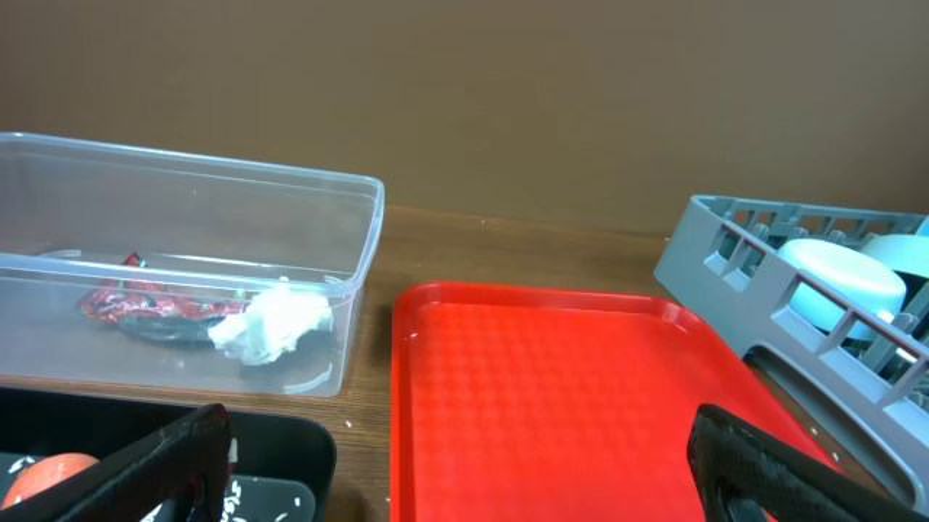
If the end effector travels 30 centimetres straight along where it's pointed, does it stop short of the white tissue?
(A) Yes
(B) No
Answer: B
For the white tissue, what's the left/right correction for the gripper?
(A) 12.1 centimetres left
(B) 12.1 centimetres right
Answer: A
